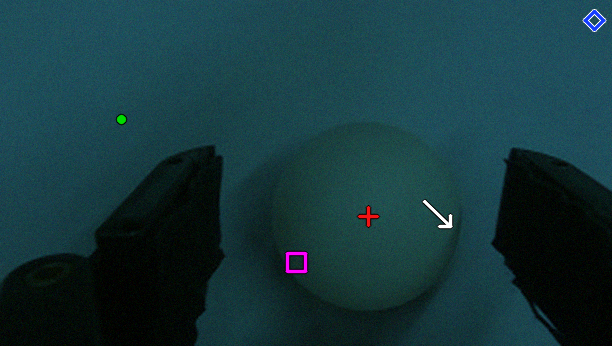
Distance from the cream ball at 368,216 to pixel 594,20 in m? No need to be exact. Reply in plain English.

Between pixel 594,20 and the cream ball at 368,216, the distance is 0.11 metres.

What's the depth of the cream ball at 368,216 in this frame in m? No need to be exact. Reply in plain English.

The cream ball at 368,216 has a depth from the camera of 0.08 metres.

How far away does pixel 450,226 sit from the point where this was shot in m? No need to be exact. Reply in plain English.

From the lens, pixel 450,226 is about 0.09 metres away.

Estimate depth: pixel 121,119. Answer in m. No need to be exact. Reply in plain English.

The depth of pixel 121,119 is 0.12 metres.

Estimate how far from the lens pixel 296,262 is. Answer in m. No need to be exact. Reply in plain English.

The camera is separated from pixel 296,262 by 0.09 metres.

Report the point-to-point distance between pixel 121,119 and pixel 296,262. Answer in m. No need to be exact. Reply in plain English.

Going straight from pixel 121,119 to pixel 296,262 covers 0.07 metres.

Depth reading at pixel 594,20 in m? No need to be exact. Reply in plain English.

The camera depth at pixel 594,20 is 0.14 metres.

